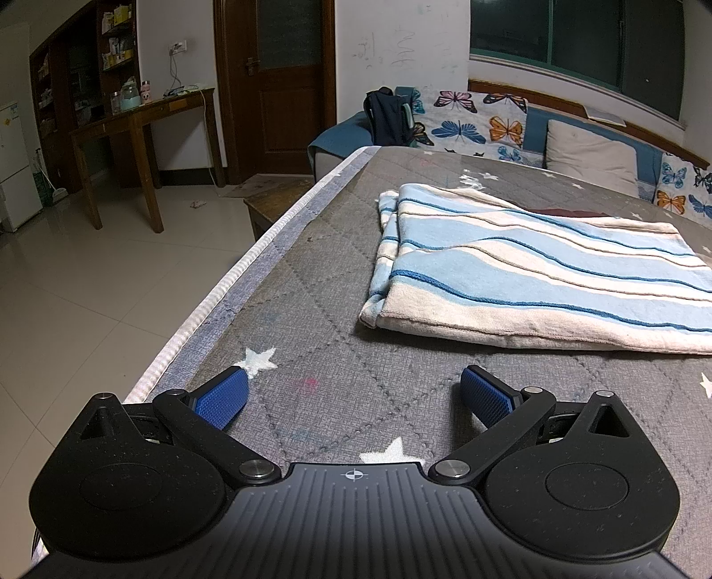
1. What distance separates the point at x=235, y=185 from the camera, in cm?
The camera is 230.6 cm from the point at x=235, y=185.
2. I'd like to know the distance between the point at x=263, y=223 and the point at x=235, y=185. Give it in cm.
It's about 157.6 cm.
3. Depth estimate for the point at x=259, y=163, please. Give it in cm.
Its depth is about 241.1 cm.
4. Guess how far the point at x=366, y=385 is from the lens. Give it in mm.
I'd say 152 mm.
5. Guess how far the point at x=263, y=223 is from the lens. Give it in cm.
It's 98.7 cm away.
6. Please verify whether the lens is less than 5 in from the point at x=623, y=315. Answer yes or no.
No
